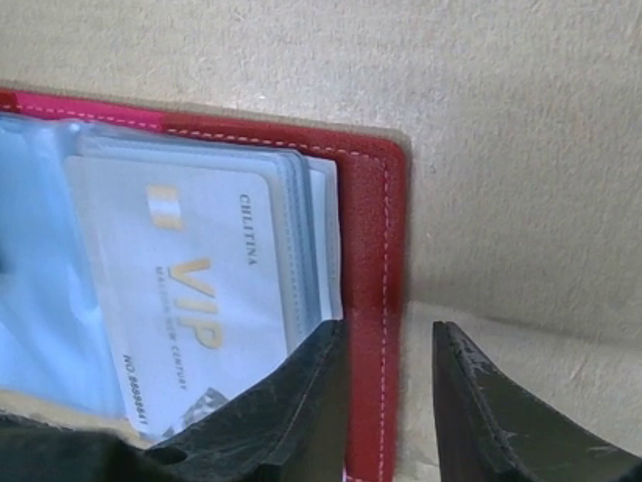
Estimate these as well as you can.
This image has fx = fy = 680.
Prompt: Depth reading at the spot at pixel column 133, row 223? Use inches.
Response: 7

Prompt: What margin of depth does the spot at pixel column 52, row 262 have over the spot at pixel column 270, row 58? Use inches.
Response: 2

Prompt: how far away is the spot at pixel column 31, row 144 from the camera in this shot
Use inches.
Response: 7

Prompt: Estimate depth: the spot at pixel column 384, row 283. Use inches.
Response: 6

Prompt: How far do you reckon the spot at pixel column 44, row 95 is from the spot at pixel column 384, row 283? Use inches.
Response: 4

